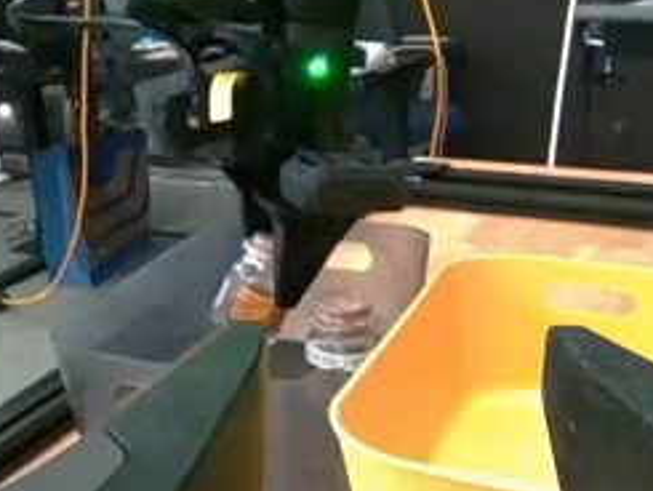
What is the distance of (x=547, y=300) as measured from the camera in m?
0.46

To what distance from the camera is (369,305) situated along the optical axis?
0.46 metres

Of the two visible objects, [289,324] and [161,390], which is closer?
[161,390]

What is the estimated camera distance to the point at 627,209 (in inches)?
29.40

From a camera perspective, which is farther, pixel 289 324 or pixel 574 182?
pixel 574 182

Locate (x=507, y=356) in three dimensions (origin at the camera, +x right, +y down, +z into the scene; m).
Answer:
(0.098, 0.060, 0.473)

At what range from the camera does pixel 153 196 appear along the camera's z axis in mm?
3477

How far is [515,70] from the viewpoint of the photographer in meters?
2.77

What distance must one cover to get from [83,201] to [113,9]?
253.3 cm

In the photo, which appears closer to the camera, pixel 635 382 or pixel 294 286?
pixel 635 382

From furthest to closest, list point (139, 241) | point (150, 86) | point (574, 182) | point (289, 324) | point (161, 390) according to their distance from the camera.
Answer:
point (139, 241)
point (574, 182)
point (289, 324)
point (150, 86)
point (161, 390)

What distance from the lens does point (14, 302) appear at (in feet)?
9.22

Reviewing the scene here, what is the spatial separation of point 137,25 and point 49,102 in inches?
99.96

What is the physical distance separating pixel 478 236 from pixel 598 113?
1.785ft

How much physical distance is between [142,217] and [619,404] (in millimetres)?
3206

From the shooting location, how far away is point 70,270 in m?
3.00

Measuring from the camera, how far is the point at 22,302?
281.5 cm

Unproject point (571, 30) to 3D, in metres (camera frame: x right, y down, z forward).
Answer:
(0.325, -0.286, 1.144)

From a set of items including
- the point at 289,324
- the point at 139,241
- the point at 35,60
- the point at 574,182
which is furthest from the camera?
the point at 139,241

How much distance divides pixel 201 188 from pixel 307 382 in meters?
3.24

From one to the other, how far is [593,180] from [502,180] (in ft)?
0.28

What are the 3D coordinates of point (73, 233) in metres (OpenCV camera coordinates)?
(-0.878, -0.043, 2.969)

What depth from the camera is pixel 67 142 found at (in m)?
2.86
